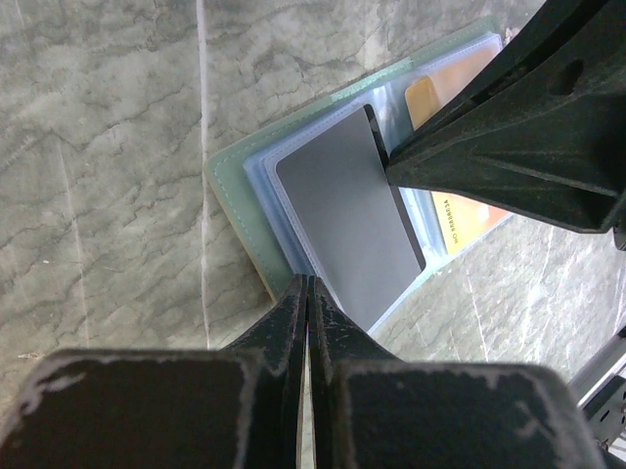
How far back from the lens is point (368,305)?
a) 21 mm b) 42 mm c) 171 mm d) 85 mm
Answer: c
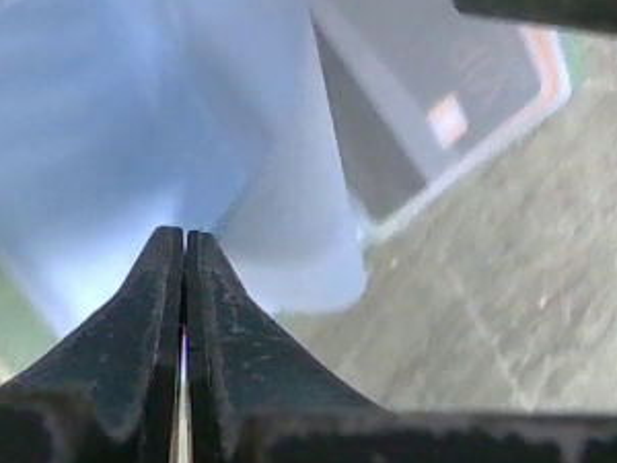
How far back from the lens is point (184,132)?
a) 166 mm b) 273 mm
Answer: a
